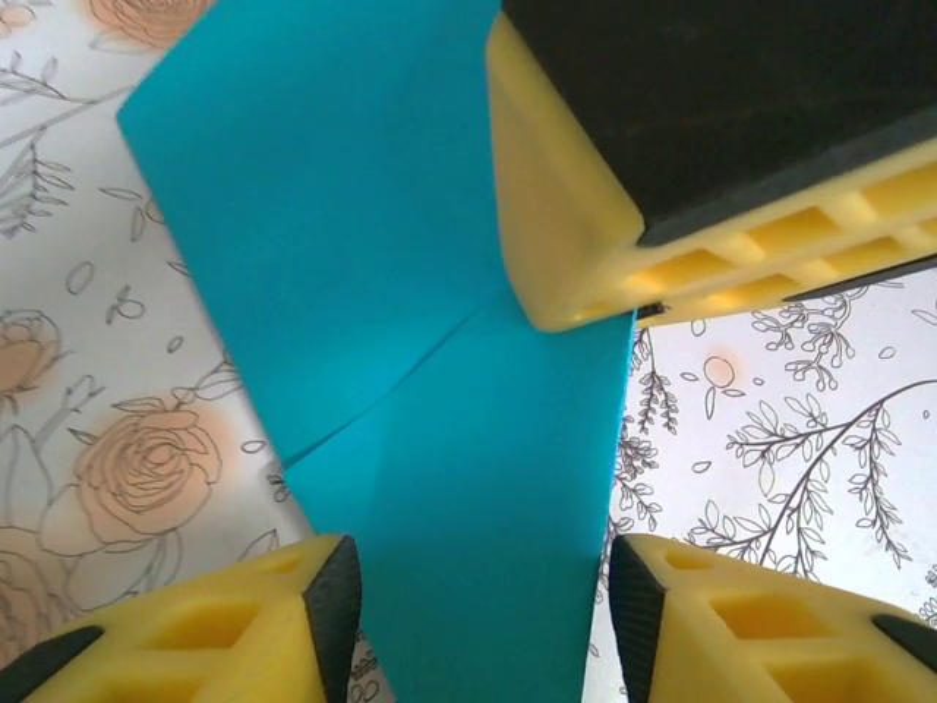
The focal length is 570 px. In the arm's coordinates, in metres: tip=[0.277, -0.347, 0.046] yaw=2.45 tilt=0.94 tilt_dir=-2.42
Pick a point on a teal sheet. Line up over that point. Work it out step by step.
Teal sheet: pixel (308, 138)
Where the gripper would land: (477, 565)
Offset right in the image ≈ -0.039 m
Offset up in the image ≈ 0.089 m
Image right, in the arm's axes = (cos(yaw), sin(yaw)) = (cos(2.45), sin(2.45)) = (-0.770, 0.638)
Image up, in the arm's axes = (-sin(yaw), cos(yaw)) = (-0.638, -0.770)
Move = offset right * image right + offset up * image up = -0.039 * (-0.770, 0.638) + 0.089 * (-0.638, -0.770) = (-0.027, -0.093) m
New position = tip + move = (0.277, -0.347) + (-0.027, -0.093) = (0.250, -0.440) m
Length of the move = sqrt((-0.027)^2 + (-0.093)^2) = 0.097 m
Lined up before moving (within 0.02 m)? 0.097 >= 0.02, so no
